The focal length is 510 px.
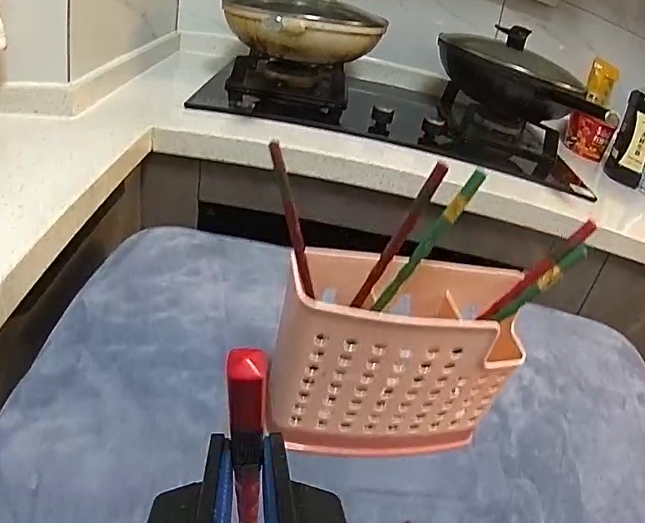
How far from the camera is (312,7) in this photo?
857 mm

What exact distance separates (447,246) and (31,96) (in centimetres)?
71.7

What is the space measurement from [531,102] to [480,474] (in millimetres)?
715

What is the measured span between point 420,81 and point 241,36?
0.518 m

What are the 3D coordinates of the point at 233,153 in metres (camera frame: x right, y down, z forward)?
(-0.129, -0.162, 0.746)

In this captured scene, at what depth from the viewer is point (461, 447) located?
16.31 inches

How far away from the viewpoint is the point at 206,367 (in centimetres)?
42.7

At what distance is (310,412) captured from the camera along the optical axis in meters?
0.358

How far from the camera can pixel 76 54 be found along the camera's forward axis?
69.6 cm

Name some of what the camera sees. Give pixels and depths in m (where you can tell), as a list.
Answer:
- pink perforated utensil holder (391,374): 0.339 m
- red chopstick (247,391)
- blue plush mat (112,374): 0.395 m
- gas hob (378,109): 0.856 m

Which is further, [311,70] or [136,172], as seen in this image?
[311,70]

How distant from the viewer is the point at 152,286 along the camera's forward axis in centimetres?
50.3

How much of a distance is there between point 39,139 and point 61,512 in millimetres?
545

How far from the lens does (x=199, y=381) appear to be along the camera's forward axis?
0.414m

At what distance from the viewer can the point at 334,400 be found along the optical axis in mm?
351

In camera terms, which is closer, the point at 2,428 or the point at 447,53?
the point at 2,428

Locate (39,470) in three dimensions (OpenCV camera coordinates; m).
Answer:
(-0.200, 0.148, 0.303)
